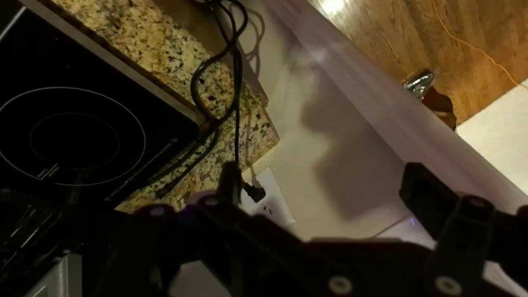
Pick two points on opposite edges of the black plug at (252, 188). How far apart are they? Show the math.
Physical size ≈ 3.9 cm
Edge pixels: (248, 183), (262, 199)
Size in the image = √((262 - 248)² + (199 - 183)²) = 21 px
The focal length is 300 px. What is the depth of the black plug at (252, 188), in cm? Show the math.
Distance from the camera = focal length × physical size / size in the image = 300 × 3.9 / 21 = 55.7 cm
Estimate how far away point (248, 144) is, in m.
0.592
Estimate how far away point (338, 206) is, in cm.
43.4
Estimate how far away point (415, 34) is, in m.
1.850
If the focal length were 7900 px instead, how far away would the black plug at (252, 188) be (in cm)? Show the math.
Distance from the camera = focal length × physical size / size in the image = 7900 × 3.9 / 21 = 1467.1 cm
